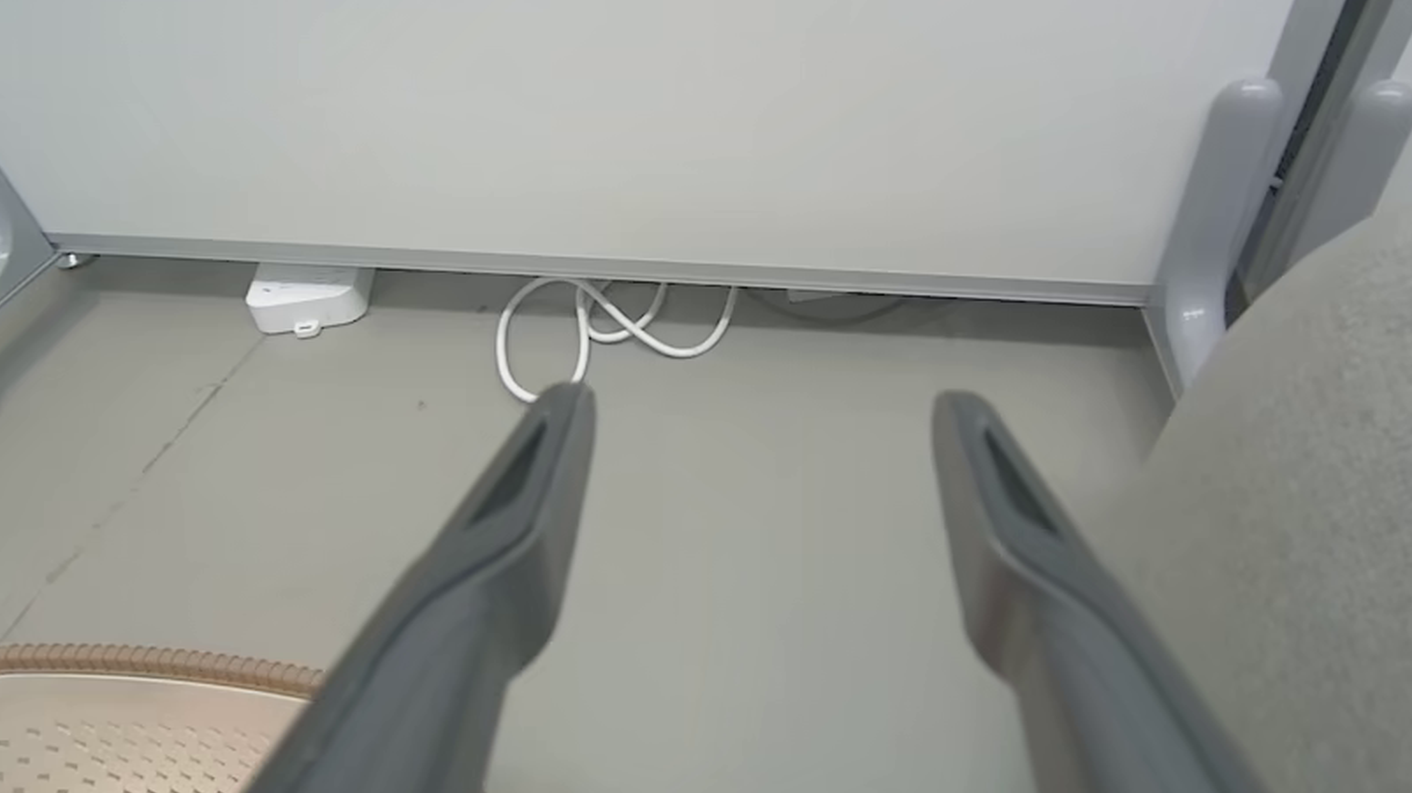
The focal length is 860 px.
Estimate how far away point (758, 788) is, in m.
0.458
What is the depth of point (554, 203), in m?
0.638
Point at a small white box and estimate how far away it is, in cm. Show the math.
Location: (303, 298)
Opposite edges: (246, 297), (366, 304)
Apparent size = √((366 - 246)² + (304 - 297)²) = 120 px
True size ≈ 9.8 cm
Depth = focal length · true size / apparent size = 860 · 9.8 / 120 = 70.2 cm
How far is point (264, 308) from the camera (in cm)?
72.5
